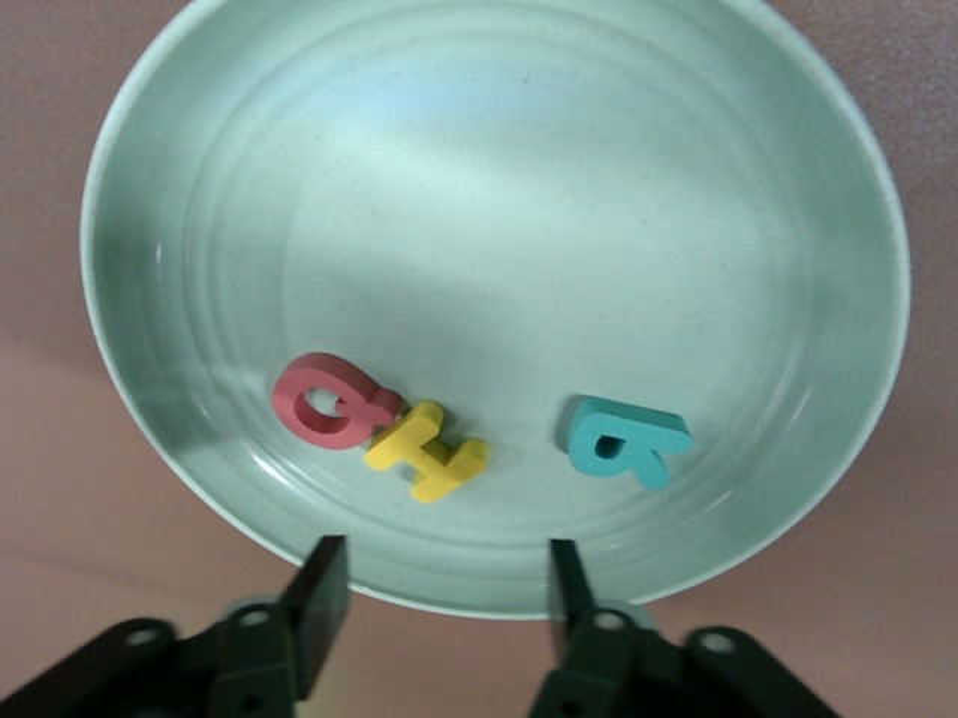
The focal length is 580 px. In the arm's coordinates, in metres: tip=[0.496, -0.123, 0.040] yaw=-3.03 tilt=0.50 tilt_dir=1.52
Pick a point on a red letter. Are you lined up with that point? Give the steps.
Red letter: pixel (322, 401)
Going straight down, the gripper lands at: (463, 480)
Offset right in the image ≈ -0.044 m
Offset up in the image ≈ 0.032 m
Image right, in the arm's axes = (cos(yaw), sin(yaw)) = (cos(-3.03), sin(-3.03)) = (-0.994, -0.111)
Image up, in the arm's axes = (-sin(yaw), cos(yaw)) = (0.111, -0.994)
Move = offset right × image right + offset up × image up = -0.044 × (-0.994, -0.111) + 0.032 × (0.111, -0.994) = (0.047, -0.027) m
New position = tip + move = (0.496, -0.123) + (0.047, -0.027) = (0.543, -0.150) m
Distance to move = √(0.047² + (-0.027)²) = 0.054 m
Lined up (within 0.02 m)? 0.054 ≥ 0.02, so no
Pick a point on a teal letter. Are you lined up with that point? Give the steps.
Teal letter: pixel (626, 439)
Going straight down, the gripper lands at: (463, 480)
Offset right in the image ≈ 0.050 m
Offset up in the image ≈ 0.029 m
Image right, in the arm's axes = (cos(yaw), sin(yaw)) = (cos(-3.03), sin(-3.03)) = (-0.994, -0.111)
Image up, in the arm's axes = (-sin(yaw), cos(yaw)) = (0.111, -0.994)
Move = offset right × image right + offset up × image up = 0.050 × (-0.994, -0.111) + 0.029 × (0.111, -0.994) = (-0.046, -0.034) m
New position = tip + move = (0.496, -0.123) + (-0.046, -0.034) = (0.450, -0.157) m
Distance to move = √((-0.046)² + (-0.034)²) = 0.057 m
Lined up (within 0.02 m)? 0.057 ≥ 0.02, so no
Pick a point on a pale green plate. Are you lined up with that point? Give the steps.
Pale green plate: pixel (494, 165)
Going straight down, the gripper lands at: (463, 480)
Offset right in the image ≈ 0.012 m
Offset up in the image ≈ 0.105 m
Image right, in the arm's axes = (cos(yaw), sin(yaw)) = (cos(-3.03), sin(-3.03)) = (-0.994, -0.111)
Image up, in the arm's axes = (-sin(yaw), cos(yaw)) = (0.111, -0.994)
Move = offset right × image right + offset up × image up = 0.012 × (-0.994, -0.111) + 0.105 × (0.111, -0.994) = (0.000, -0.106) m
New position = tip + move = (0.496, -0.123) + (0.000, -0.106) = (0.496, -0.229) m
Distance to move = √(0.000² + (-0.106)²) = 0.106 m
Lined up (within 0.02 m)? 0.106 ≥ 0.02, so no
